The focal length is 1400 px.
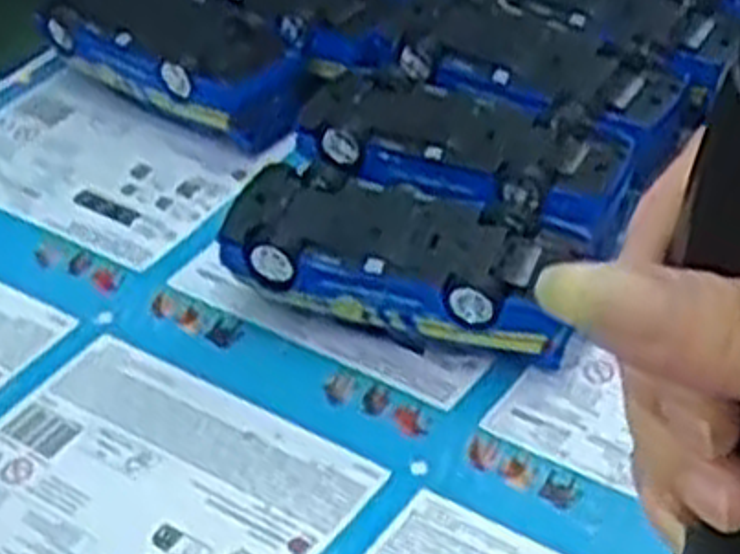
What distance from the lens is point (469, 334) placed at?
1.581ft

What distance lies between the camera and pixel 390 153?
540mm

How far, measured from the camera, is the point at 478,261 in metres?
0.484

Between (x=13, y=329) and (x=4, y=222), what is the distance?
0.068 metres

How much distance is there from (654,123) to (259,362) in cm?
18.1

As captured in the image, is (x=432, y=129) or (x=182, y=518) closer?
(x=182, y=518)

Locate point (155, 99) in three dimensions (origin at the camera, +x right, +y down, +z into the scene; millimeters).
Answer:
(-91, -75, 610)

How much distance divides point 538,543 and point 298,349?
0.421ft

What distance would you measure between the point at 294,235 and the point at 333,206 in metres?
0.022

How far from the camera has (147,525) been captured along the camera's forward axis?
46.0cm

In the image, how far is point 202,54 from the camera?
23.61 inches

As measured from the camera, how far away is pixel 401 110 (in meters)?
0.559

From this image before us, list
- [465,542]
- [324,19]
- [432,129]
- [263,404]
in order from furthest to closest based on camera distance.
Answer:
[324,19] > [432,129] > [263,404] > [465,542]

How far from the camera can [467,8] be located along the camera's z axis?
600 mm

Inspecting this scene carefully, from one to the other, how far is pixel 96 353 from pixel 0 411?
0.039m

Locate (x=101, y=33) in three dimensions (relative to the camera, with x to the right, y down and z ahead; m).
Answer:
(-0.116, -0.106, 0.625)

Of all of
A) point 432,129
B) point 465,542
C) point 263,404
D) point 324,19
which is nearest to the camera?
point 465,542

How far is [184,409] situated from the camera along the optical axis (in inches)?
19.55

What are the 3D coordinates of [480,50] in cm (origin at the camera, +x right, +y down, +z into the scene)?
(4.6, -9.5, 58.4)

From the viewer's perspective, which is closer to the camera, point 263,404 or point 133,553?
point 133,553

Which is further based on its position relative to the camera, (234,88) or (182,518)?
(234,88)

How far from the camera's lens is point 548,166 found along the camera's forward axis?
52.0cm

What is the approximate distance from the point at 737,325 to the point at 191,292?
333 mm
